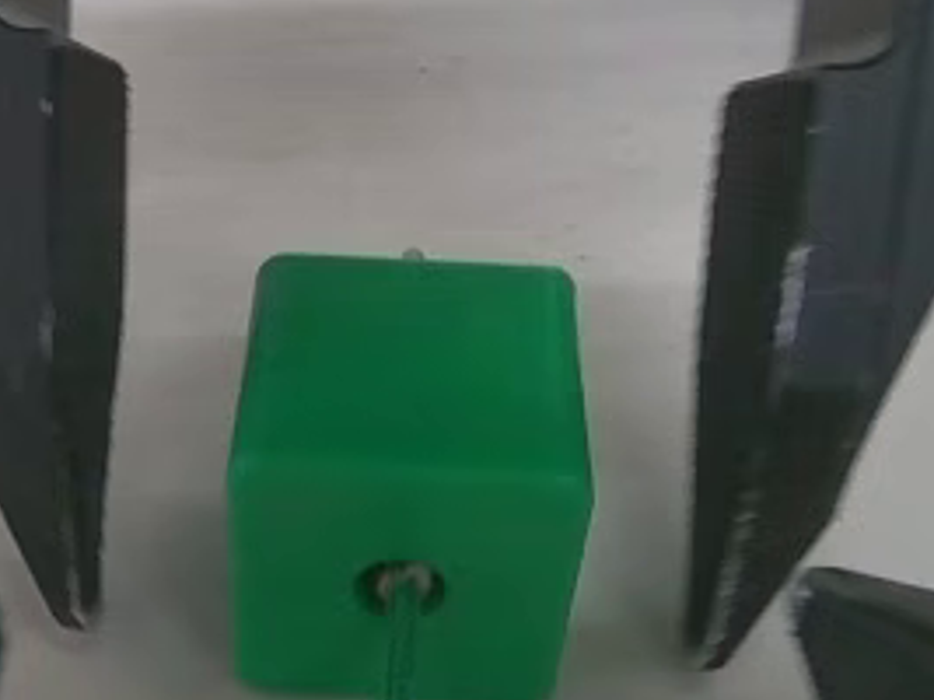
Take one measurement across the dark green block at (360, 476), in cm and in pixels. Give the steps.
Real size ≈ 2.7 cm
Edges: (232, 470), (589, 489)
Size in pixels = sqrt((589 - 232)^2 + (489 - 470)^2) = 358 px
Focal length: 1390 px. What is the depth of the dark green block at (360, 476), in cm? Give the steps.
Depth = focal length * real size / size in pixels = 1390 * 2.7 / 358 = 10.5 cm
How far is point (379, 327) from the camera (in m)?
0.117
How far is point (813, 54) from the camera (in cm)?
11.0
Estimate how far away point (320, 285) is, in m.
0.121
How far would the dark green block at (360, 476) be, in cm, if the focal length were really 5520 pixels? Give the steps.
Depth = focal length * real size / size in pixels = 5520 * 2.7 / 358 = 41.6 cm
